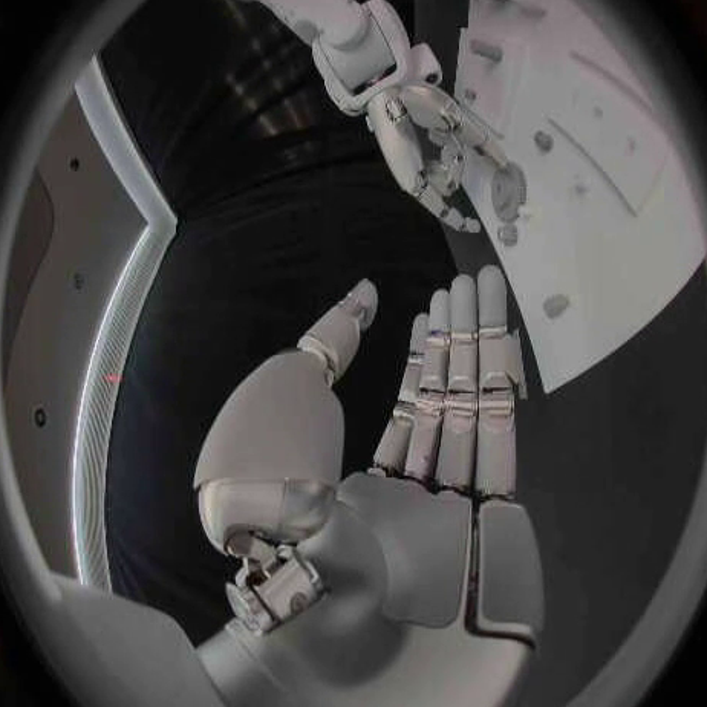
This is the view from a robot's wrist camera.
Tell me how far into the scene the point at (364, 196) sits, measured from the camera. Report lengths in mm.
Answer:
1036 millimeters.
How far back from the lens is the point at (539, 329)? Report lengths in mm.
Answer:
181 millimeters.
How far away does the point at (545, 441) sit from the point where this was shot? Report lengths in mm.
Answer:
185 millimeters.
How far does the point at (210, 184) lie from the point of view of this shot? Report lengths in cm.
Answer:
117 centimeters.
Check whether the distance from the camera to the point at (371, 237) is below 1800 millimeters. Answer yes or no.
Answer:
Yes.
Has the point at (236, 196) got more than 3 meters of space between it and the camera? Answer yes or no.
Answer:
No.
